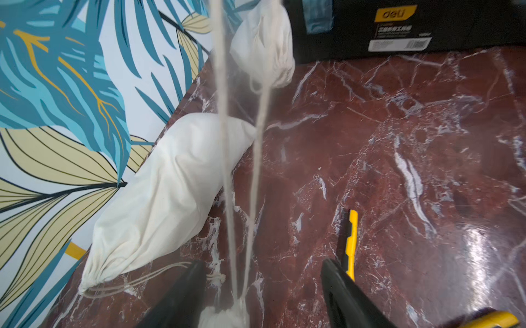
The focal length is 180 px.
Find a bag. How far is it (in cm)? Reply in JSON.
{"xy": [156, 214], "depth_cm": 22.6}
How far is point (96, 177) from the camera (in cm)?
38.7
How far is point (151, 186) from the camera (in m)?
0.245
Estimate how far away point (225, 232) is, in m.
0.296
